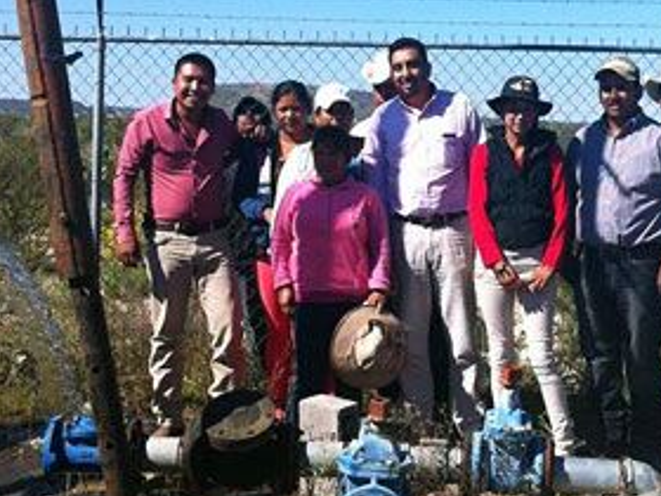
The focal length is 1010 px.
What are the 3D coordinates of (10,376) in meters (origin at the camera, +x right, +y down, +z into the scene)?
(-2.08, 0.84, 6.96)

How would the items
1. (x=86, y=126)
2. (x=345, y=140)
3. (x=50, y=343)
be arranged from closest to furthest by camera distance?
(x=345, y=140), (x=50, y=343), (x=86, y=126)

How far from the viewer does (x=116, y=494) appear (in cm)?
369

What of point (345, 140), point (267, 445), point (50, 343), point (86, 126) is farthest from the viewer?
point (86, 126)

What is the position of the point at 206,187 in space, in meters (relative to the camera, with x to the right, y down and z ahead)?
(-0.64, -0.32, 5.40)

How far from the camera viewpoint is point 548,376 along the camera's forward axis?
197 inches

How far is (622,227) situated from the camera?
4.92 meters

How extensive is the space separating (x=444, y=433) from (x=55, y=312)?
13.9 feet

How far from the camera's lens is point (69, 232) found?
348 centimetres

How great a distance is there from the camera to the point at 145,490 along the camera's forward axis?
507 cm

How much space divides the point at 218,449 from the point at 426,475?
3.00 ft

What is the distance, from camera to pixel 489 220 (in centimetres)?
496

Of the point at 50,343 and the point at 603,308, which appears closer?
the point at 603,308

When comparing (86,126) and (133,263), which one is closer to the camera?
(133,263)

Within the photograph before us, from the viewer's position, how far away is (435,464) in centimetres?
443

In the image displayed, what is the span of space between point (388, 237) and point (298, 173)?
576mm

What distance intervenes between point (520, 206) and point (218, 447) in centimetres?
186

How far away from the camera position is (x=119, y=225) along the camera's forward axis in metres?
5.41

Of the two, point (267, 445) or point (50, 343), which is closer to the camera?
point (267, 445)

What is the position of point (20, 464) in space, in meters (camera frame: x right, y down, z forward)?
(-1.70, 1.19, 5.87)

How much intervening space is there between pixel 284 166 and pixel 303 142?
0.20 meters

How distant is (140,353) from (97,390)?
114 inches

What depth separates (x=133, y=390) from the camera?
248 inches
